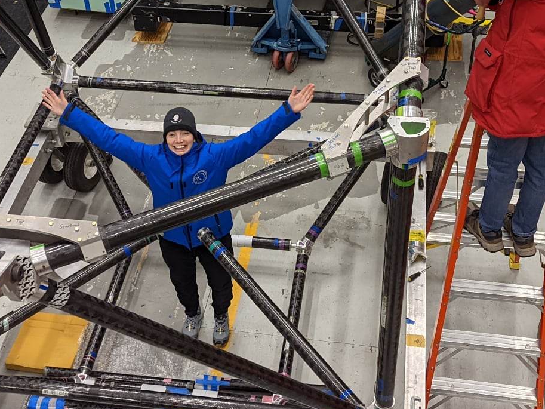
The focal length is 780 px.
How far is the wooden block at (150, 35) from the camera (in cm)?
765.6
